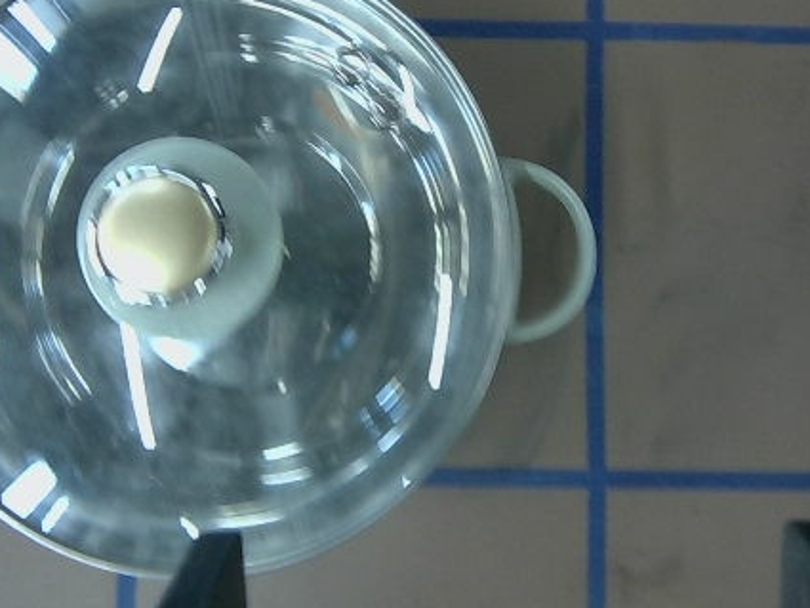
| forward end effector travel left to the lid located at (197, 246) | 135 mm. |
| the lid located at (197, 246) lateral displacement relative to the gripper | Left 93 mm. |
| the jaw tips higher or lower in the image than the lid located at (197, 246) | Lower. |
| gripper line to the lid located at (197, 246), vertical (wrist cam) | Up 37 mm. |
